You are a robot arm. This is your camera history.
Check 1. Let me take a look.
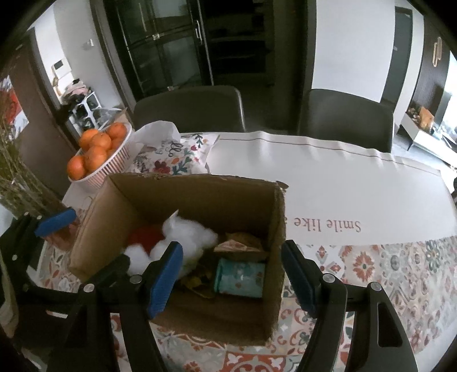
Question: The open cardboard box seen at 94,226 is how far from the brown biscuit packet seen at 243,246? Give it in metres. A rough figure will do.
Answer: 0.20

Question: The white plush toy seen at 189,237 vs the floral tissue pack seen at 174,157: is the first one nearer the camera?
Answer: yes

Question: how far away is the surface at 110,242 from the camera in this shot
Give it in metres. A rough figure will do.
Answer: 0.21

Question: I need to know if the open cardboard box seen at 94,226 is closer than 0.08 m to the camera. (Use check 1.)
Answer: no

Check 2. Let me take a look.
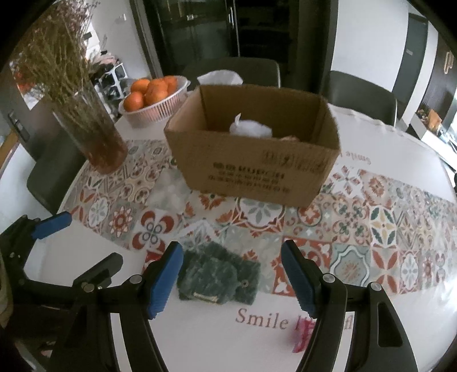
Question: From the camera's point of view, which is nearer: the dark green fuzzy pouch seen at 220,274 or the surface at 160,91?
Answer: dark green fuzzy pouch seen at 220,274

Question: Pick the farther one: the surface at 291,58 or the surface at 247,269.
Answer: surface at 291,58

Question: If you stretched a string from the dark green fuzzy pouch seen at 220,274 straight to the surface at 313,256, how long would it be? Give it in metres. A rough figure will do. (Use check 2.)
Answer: 0.16

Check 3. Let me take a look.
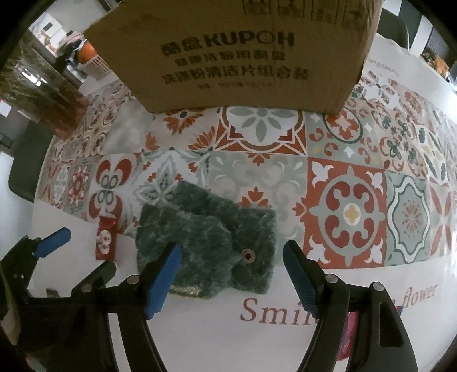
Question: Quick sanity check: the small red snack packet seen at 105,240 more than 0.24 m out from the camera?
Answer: no

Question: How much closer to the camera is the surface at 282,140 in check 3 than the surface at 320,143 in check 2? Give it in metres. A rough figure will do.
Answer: 0.11

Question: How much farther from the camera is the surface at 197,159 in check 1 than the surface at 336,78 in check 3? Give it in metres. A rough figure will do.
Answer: 0.26

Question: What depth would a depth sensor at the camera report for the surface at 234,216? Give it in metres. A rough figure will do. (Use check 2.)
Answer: 0.31

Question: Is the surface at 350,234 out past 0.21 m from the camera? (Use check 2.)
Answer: yes

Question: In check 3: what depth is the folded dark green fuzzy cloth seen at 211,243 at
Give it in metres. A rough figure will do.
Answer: 0.13

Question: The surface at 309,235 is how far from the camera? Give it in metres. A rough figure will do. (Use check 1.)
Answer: 0.28

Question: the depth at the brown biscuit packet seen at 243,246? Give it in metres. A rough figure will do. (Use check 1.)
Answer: 0.22

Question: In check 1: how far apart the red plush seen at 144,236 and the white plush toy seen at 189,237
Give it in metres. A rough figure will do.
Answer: 0.08

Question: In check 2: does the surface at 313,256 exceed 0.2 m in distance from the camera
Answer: yes

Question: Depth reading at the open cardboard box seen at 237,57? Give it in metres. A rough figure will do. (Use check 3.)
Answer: 0.11

